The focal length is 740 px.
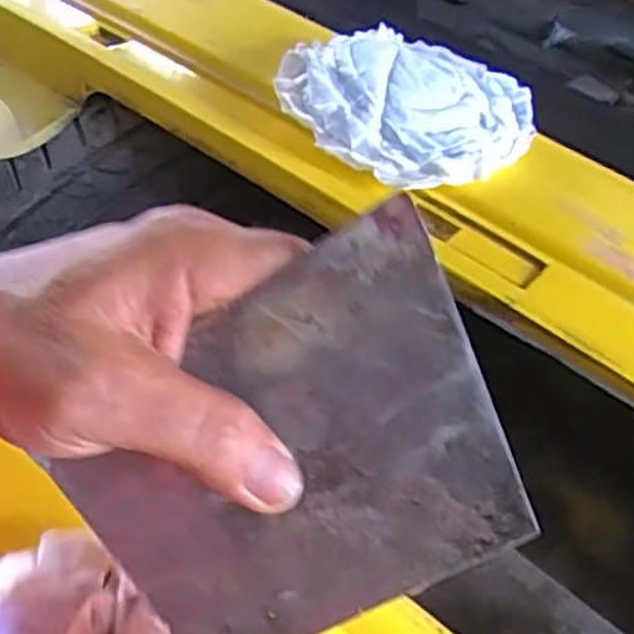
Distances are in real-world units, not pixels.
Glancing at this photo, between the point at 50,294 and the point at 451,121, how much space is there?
40.2cm

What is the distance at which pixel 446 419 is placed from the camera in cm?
20.2

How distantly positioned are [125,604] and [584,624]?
0.89 meters

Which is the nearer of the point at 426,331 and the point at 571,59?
the point at 426,331

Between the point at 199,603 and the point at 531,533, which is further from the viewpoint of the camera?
the point at 199,603

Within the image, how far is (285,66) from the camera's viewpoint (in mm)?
567

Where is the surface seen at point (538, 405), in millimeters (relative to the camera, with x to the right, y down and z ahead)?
(195, 78, 647)

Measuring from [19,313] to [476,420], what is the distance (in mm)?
127

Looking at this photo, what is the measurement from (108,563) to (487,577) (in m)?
0.83

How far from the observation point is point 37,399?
0.19 metres

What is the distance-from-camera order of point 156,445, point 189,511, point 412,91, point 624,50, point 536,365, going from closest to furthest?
1. point 156,445
2. point 189,511
3. point 412,91
4. point 536,365
5. point 624,50

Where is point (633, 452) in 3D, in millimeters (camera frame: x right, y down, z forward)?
(258, 111, 600)

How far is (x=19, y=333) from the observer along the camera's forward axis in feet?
0.64

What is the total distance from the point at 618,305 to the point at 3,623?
15.07 inches

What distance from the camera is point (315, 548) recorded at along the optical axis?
0.21 meters

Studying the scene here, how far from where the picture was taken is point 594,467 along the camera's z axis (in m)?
0.59

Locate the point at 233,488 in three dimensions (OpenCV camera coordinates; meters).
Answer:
(-0.023, 0.047, 0.203)

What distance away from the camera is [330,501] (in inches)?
8.38

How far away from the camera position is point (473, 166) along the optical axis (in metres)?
0.52

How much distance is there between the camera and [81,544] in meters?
0.31

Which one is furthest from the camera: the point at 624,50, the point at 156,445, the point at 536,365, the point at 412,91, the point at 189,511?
the point at 624,50

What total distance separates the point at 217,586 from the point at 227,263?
0.10 metres

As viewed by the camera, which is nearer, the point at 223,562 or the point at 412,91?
the point at 223,562
